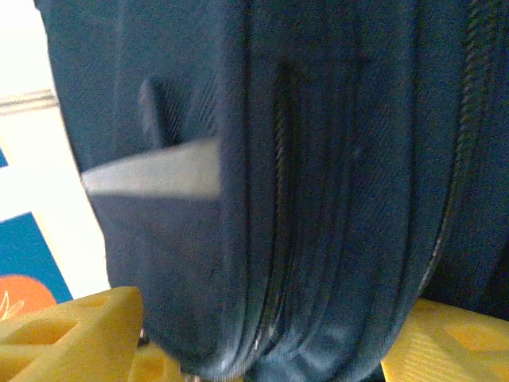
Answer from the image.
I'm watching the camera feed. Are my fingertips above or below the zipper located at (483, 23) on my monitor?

The fingertips appear below the zipper located at (483, 23) in the camera image.

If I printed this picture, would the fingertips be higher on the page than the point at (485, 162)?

No.

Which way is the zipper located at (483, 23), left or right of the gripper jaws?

Right, no doubt.

